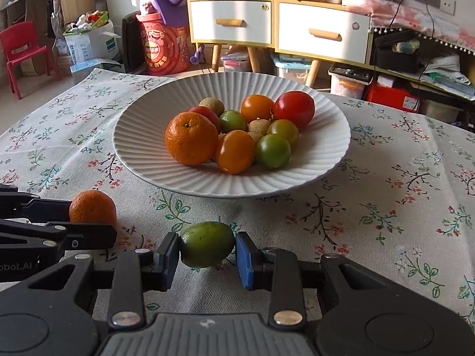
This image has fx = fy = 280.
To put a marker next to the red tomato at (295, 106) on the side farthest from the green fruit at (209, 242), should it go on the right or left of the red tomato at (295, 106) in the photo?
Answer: Right.
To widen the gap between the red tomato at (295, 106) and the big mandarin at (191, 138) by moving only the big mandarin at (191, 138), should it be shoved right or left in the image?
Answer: Left.
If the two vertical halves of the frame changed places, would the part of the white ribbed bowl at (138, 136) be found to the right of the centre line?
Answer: Yes.
